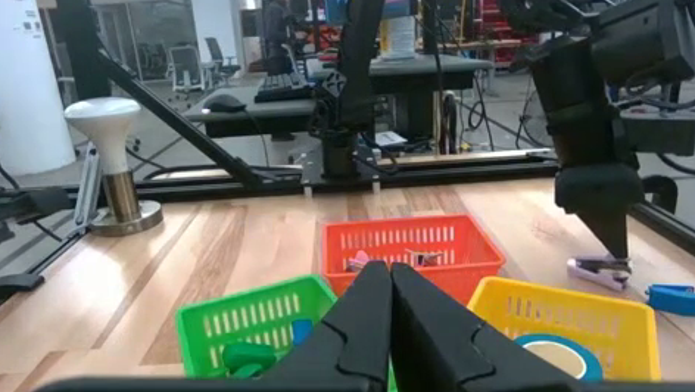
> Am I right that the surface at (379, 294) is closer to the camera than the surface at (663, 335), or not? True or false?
True.
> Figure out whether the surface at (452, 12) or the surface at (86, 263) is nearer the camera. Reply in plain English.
Of the surface at (86, 263) and the surface at (452, 12), the camera is closer to the surface at (86, 263).
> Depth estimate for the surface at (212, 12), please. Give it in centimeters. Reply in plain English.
The surface at (212, 12) sits 398.7 cm from the camera.
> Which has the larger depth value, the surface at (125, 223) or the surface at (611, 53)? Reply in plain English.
Depth comparison of the surface at (125, 223) and the surface at (611, 53): the farther is the surface at (125, 223).
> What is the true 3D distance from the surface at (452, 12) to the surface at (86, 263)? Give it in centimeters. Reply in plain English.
As the crow flies, the surface at (452, 12) to the surface at (86, 263) is 397.0 cm.
